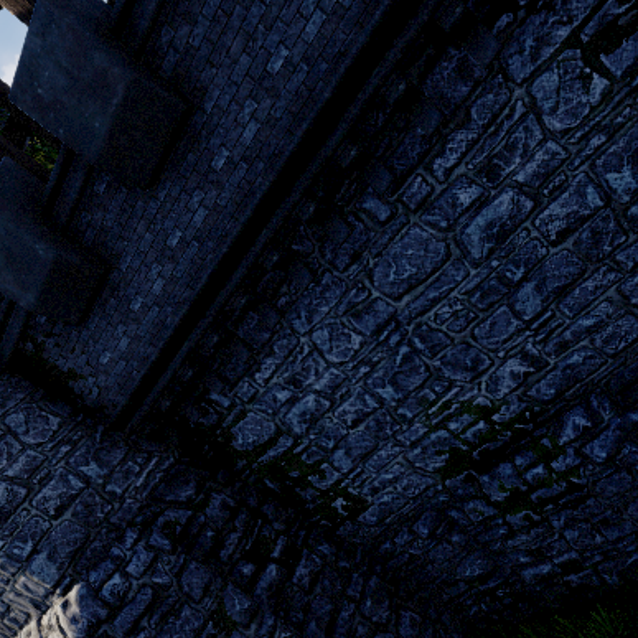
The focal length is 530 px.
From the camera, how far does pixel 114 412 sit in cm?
1072

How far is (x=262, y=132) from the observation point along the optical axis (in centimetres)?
739

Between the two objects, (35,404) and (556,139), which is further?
(35,404)

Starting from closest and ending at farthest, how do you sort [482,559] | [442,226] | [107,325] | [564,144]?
1. [564,144]
2. [442,226]
3. [107,325]
4. [482,559]

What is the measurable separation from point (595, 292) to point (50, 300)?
8.54 m

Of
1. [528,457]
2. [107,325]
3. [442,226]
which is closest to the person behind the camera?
[442,226]

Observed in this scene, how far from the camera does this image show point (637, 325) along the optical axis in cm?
764

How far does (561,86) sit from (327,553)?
9.65 meters

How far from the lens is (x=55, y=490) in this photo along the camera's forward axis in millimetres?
9846

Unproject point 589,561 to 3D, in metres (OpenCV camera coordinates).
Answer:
(5.24, 4.69, 9.15)

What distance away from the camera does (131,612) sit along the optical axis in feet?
27.6

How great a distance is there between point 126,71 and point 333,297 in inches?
158

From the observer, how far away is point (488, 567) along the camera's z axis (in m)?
10.4

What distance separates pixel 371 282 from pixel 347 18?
11.5 feet

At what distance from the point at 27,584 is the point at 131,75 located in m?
8.27

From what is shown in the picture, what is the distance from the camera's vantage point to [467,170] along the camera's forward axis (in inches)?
289

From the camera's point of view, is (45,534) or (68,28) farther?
(45,534)

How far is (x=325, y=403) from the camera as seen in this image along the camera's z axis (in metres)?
9.97

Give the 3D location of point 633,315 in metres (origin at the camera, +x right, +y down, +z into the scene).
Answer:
(4.84, -0.05, 7.59)

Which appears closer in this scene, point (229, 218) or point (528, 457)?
point (229, 218)

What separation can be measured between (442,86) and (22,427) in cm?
918

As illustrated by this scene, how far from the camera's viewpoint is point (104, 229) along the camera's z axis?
8.78 m

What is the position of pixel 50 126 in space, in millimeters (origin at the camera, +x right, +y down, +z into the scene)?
(-3334, -2382, 7591)
